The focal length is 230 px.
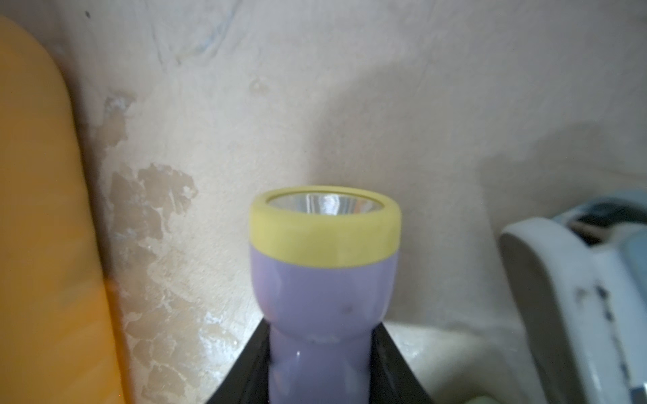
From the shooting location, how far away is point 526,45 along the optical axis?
0.077 metres

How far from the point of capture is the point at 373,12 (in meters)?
0.088

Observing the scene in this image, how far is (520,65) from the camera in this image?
79mm

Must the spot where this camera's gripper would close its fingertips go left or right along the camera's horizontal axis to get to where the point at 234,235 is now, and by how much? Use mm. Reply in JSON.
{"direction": "left", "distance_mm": 44}

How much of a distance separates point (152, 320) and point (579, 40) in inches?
9.07

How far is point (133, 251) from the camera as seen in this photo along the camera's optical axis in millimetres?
135

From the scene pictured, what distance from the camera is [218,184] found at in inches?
4.53

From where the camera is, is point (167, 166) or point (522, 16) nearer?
point (522, 16)

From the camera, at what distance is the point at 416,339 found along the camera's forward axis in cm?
10.0

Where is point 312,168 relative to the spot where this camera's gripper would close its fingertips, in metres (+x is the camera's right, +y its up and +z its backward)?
(-0.004, 0.064, -0.007)

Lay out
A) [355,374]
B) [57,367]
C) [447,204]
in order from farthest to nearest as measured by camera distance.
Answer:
1. [57,367]
2. [447,204]
3. [355,374]

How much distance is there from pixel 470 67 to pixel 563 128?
1.44 inches

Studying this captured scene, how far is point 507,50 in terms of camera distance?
0.259 feet

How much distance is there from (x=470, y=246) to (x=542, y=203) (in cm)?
2.7

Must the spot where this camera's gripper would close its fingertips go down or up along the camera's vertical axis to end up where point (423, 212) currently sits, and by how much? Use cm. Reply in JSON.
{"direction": "up", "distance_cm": 4.6}

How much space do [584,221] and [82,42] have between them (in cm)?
23.6

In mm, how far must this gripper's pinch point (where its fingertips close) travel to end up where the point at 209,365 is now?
84

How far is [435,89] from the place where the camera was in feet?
0.282

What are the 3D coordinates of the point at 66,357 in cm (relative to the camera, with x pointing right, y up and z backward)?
(-12.8, -7.5, -11.5)

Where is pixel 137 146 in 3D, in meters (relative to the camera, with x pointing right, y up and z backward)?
(-0.100, 0.027, -0.124)

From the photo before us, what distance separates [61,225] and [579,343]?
8.27 inches

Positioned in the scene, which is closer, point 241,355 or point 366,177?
point 241,355

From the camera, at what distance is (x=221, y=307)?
0.409 ft

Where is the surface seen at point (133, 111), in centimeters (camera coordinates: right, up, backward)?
(-10.0, 4.5, -12.2)

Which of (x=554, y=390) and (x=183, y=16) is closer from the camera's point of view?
(x=554, y=390)

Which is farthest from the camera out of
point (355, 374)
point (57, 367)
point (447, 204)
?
point (57, 367)

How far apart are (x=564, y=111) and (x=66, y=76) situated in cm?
23.9
